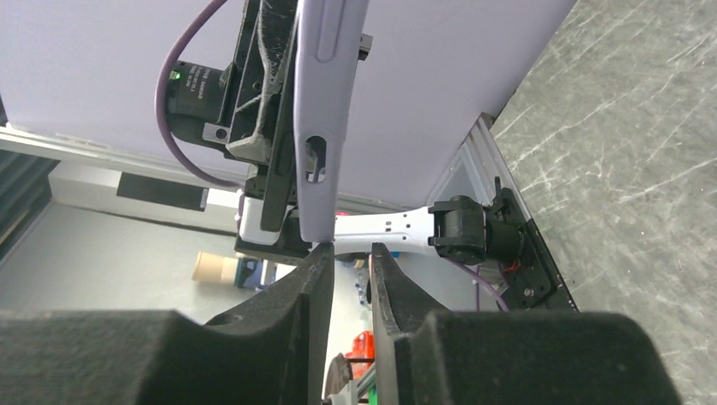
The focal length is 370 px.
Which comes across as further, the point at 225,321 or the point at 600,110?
the point at 600,110

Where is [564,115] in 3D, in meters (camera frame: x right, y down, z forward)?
(0.304, -0.129, 0.537)

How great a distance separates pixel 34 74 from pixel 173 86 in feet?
1.934

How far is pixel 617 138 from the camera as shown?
0.445 metres

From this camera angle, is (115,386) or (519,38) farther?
(519,38)

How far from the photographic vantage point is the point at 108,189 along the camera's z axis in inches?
120.12

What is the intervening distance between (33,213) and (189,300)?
4.510 ft

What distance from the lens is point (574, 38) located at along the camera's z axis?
0.547 meters

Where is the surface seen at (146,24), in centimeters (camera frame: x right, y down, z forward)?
(-33.9, -28.5, 59.5)

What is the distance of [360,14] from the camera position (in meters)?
0.075

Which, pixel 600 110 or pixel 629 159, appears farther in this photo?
pixel 600 110

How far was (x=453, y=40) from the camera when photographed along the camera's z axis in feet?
2.088

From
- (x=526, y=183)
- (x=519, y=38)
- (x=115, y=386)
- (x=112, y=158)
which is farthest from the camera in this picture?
(x=112, y=158)

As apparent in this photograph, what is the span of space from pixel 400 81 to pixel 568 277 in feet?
1.422

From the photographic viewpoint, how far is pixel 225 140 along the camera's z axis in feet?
0.717

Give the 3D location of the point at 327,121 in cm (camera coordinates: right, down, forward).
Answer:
(-0.8, -2.1, 9.5)

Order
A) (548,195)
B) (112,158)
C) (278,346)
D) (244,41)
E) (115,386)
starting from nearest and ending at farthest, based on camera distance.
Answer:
(115,386) → (278,346) → (244,41) → (548,195) → (112,158)

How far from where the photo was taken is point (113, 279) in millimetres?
2807

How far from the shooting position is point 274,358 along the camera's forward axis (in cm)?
6.2

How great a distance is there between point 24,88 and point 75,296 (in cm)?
256.3

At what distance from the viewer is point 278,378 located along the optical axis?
6.4cm

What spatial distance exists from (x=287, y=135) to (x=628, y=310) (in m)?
0.428

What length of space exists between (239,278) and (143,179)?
221.1 centimetres
